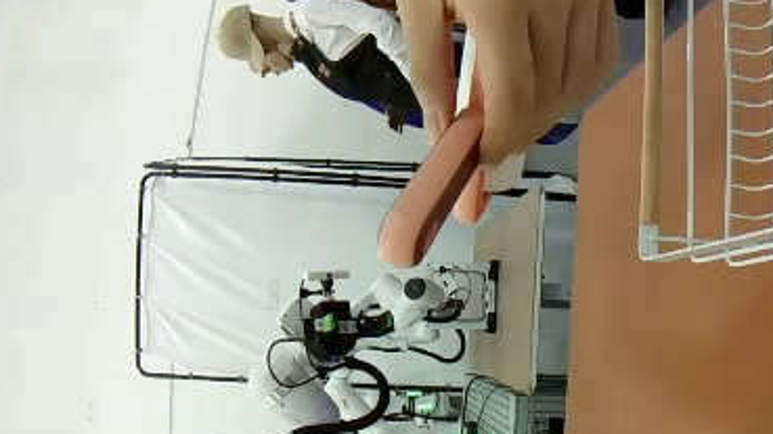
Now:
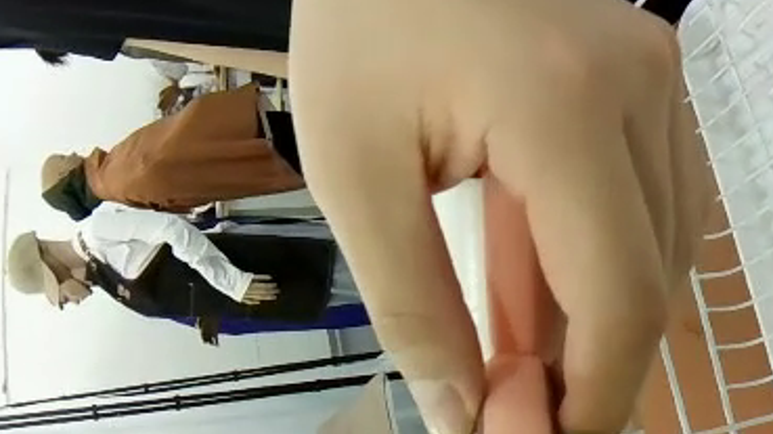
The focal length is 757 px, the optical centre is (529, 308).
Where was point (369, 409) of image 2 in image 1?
[523, 219]
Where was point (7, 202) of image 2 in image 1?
out of view
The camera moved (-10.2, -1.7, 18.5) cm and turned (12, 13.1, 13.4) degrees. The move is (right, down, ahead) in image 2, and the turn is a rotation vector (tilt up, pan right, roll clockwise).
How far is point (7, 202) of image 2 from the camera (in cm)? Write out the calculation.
Match in image 1: out of view, so can't triangulate
Estimated depth ≈ 432.5 cm
